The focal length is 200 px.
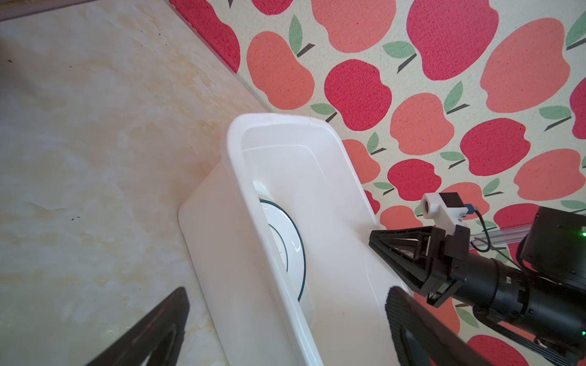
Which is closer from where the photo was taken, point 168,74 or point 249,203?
point 249,203

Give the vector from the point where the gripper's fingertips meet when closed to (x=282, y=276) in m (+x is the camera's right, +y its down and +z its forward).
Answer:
(-0.005, 0.017, 0.056)

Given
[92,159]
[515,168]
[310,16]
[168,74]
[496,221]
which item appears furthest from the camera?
[496,221]

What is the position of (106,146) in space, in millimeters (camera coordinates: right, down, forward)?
(-228, -39, 257)

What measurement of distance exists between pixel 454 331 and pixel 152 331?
0.947 m

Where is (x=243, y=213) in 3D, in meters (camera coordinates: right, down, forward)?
(-0.035, 0.025, 0.160)

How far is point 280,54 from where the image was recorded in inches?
18.99

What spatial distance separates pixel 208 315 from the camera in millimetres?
270

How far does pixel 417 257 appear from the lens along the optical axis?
0.229 meters

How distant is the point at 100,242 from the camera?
0.724 ft

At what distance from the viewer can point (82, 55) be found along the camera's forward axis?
0.274m

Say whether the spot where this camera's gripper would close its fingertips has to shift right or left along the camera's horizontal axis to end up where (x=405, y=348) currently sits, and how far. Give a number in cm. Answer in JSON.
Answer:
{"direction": "right", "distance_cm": 4.7}

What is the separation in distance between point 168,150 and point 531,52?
0.702 m

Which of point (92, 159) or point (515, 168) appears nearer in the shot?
point (92, 159)

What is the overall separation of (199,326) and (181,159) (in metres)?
0.218

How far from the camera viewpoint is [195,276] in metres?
0.275

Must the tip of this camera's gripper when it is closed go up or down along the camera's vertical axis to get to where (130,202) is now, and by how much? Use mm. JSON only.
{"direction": "up", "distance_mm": 24}

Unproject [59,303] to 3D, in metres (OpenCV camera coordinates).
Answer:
(-0.209, 0.107, 0.187)

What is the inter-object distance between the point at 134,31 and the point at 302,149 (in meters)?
0.335

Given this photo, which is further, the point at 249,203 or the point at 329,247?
the point at 329,247

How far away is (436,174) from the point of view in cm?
63.4

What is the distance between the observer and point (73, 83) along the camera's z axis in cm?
25.4

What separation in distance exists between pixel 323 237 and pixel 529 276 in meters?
0.247

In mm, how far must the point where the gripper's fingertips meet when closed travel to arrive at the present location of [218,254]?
158

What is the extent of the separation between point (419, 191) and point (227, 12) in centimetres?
73.0

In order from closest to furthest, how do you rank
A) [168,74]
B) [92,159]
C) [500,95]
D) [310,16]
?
[92,159] < [168,74] < [310,16] < [500,95]

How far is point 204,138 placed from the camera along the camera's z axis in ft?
1.198
